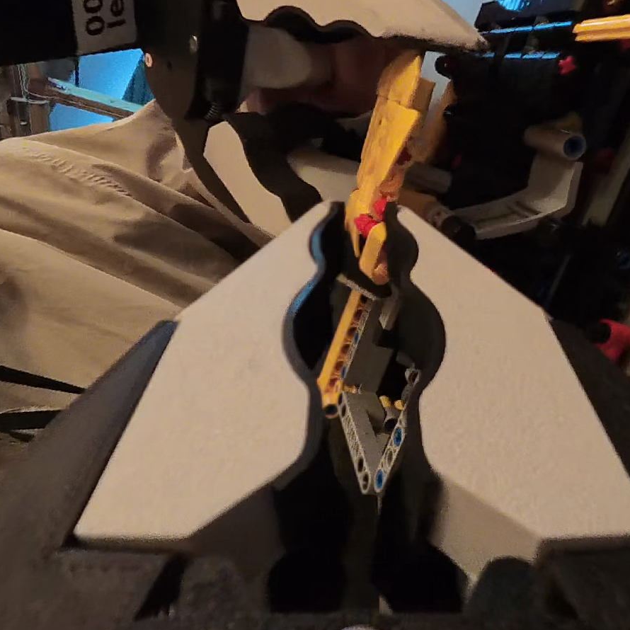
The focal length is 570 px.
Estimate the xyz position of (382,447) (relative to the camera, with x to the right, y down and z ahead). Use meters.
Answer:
(0.026, 0.046, 0.207)

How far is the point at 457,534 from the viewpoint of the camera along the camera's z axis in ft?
0.232

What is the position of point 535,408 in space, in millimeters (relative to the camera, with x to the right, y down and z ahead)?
(31, 13, 78)

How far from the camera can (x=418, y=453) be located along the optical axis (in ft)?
0.243

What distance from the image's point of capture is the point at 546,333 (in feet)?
0.293

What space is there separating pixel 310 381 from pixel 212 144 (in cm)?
16.1

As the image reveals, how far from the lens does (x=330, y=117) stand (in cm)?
23.3

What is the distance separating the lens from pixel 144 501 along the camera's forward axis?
7.2 cm

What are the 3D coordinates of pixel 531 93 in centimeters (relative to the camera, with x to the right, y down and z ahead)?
(5.7, -5.8, 13.9)

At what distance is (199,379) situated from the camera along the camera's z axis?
88mm

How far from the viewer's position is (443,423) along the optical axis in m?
0.077

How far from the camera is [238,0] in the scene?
18.8 cm

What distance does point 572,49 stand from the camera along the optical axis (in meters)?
0.135
